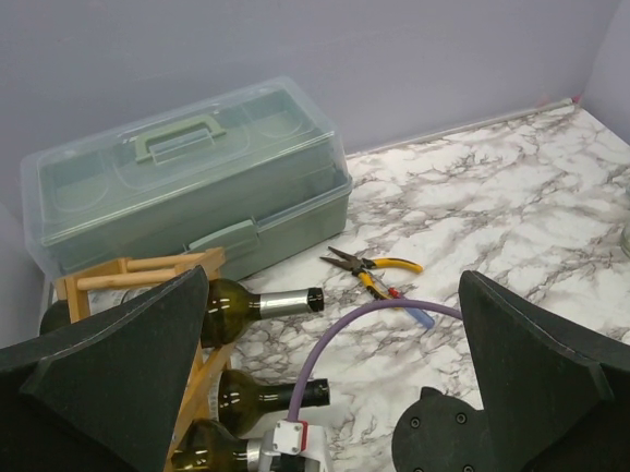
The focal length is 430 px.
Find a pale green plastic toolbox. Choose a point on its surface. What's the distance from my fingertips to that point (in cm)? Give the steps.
Where the fingertips would meet: at (332, 279), depth ≈ 14.9 cm
Pale green plastic toolbox: at (241, 171), depth ≈ 54.9 cm
Forward = object depth − fingertip depth = 54.9 − 14.9 = 40.0 cm
Right of the fingertips ≈ -13.6 cm
Down from the fingertips ≈ -8.8 cm
Distance = √(forward² + right² + down²) = √(40.0² + (-13.6)² + (-8.8)²) = 43.2 cm
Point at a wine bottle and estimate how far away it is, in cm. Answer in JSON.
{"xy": [209, 455], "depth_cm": 35.9}
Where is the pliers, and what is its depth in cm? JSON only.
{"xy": [360, 266], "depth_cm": 68.1}
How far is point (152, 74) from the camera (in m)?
0.65
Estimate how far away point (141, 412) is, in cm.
10.2
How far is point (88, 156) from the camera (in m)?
0.57
